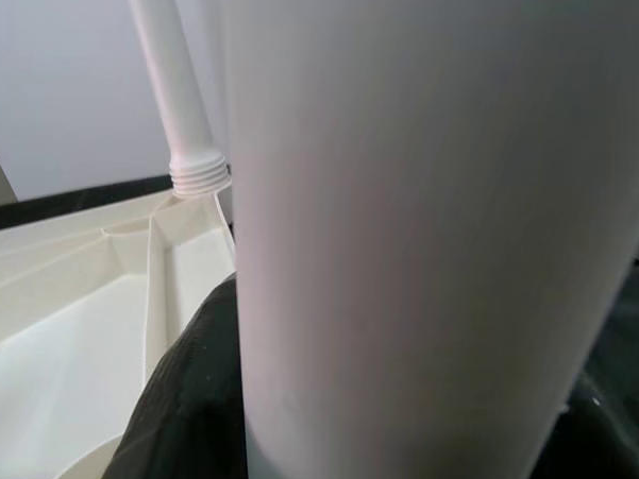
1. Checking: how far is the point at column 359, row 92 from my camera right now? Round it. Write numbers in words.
four centimetres
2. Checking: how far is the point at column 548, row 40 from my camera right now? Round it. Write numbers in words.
four centimetres
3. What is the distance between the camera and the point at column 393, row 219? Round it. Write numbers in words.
five centimetres
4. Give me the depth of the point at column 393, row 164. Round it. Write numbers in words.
four centimetres
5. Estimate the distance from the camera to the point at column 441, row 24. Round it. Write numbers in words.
four centimetres
